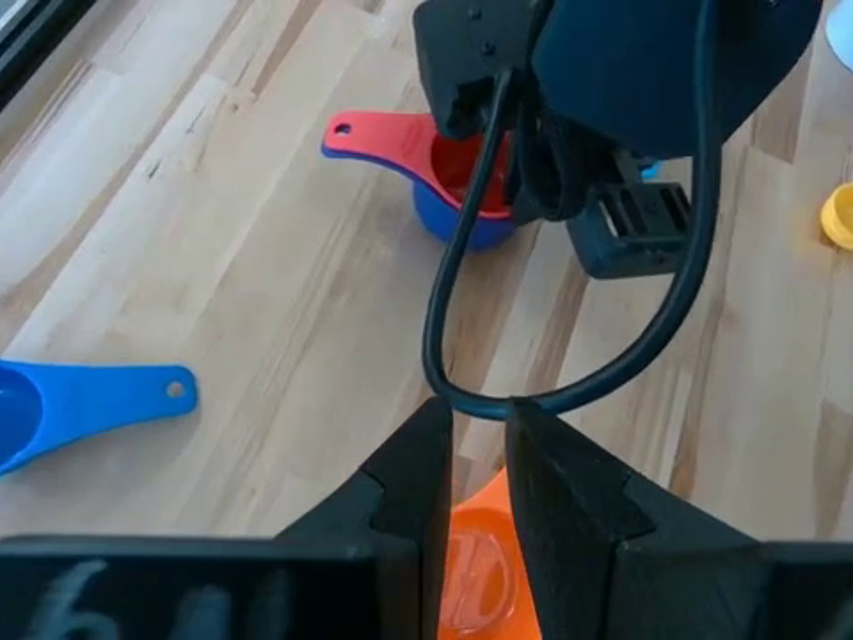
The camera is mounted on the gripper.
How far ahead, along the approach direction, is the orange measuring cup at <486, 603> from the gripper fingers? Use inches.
6.0
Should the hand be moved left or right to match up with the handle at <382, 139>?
left
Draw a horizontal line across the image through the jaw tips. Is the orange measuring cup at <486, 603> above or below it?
below
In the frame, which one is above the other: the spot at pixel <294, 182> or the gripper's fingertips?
the spot at pixel <294, 182>
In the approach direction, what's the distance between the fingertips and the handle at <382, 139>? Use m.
0.239
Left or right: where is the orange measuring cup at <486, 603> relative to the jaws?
right
